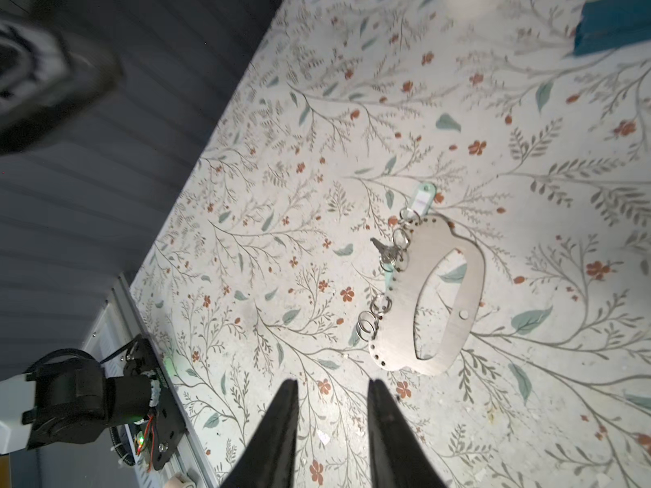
Prompt: Estimate the camera's range to the spot at pixel column 434, row 212. In cm, please. Leave out the unit.
Response: 28

Prompt: Which sits in front relative to the camera, the spot at pixel column 595, row 443 or the spot at pixel column 460, row 183?
Response: spot at pixel column 595, row 443

Prompt: I need the actual distance from the spot at pixel column 434, row 212 to the spot at pixel column 211, row 296, not the on-screen one. In cm, please. Leave out the unit.
Response: 36

Prompt: Depth to the spot at pixel column 501, row 357, please. In cm, please. Leave out the unit.
Response: 22

Prompt: Which is nearer to us in this shot, the spot at pixel column 627, row 81 or the spot at pixel column 77, row 268?
Response: spot at pixel column 627, row 81

Prompt: What is the depth value of the spot at pixel column 211, row 296 (cm)? Leave out the unit.
Response: 45

